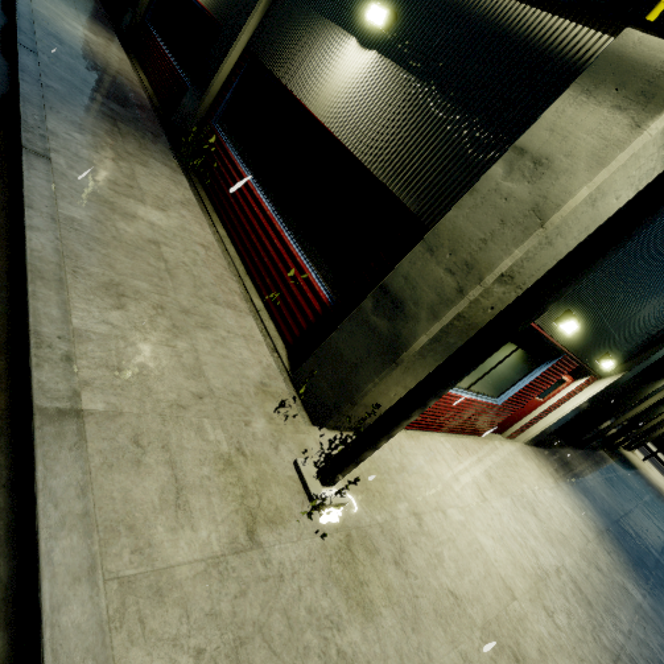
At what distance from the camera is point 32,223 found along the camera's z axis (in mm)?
4134

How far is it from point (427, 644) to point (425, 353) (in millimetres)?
2799

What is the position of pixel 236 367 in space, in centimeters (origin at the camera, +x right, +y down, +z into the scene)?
(-112, 42, 484)

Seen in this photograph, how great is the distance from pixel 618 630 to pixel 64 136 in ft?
37.5

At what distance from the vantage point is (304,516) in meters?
3.87

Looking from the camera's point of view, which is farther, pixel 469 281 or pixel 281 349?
pixel 281 349

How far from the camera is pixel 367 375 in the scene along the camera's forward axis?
4.99 meters

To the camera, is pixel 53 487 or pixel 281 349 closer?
pixel 53 487

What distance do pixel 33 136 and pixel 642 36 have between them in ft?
22.3

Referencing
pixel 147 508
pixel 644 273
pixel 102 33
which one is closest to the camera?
pixel 147 508

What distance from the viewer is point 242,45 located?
8970 millimetres

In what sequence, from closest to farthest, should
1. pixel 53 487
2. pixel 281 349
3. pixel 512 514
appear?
pixel 53 487
pixel 281 349
pixel 512 514

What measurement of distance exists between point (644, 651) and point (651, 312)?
5.77m

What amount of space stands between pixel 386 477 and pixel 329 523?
1.51m

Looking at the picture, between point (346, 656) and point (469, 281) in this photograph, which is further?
point (469, 281)

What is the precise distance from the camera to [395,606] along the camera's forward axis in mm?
3860

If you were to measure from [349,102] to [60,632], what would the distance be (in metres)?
6.94

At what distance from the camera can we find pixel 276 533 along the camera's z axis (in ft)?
11.5

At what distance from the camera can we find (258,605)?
115 inches

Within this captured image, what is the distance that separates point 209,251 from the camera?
260 inches

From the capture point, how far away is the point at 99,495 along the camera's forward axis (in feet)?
8.85

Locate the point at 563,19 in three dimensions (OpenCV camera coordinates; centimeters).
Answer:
(242, -329, 469)

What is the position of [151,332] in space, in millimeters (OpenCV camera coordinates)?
(-1869, 7, 4244)
